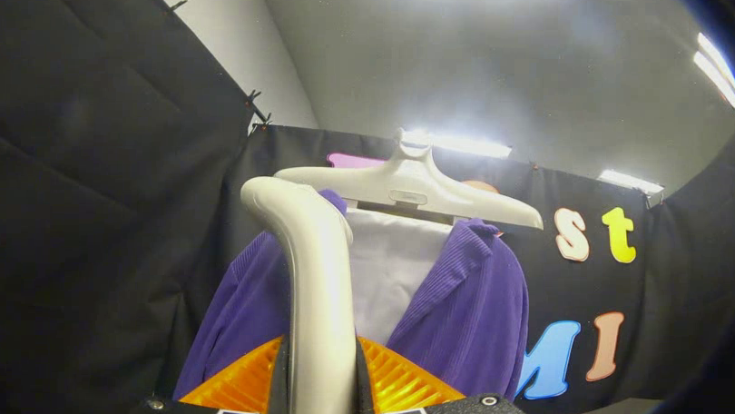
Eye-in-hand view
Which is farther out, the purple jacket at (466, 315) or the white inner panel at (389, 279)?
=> the white inner panel
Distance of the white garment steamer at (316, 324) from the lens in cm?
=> 11.2 cm
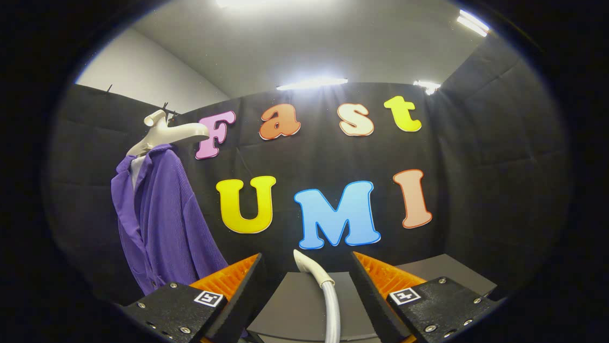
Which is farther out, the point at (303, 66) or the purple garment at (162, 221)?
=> the point at (303, 66)
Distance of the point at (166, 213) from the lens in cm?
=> 26.2 cm
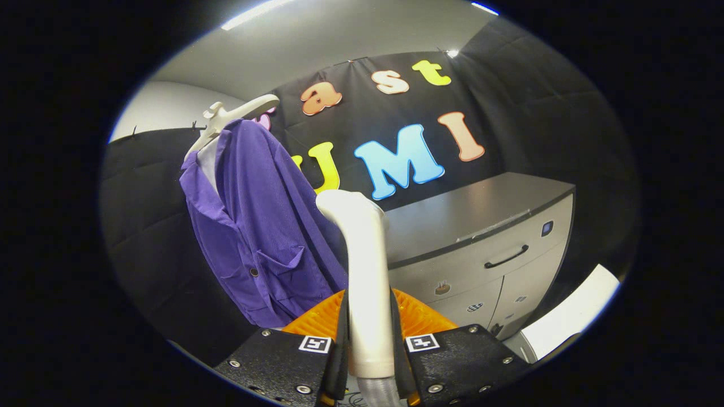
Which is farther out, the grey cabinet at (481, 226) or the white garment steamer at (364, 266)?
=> the grey cabinet
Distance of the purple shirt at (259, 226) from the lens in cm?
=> 33.5 cm
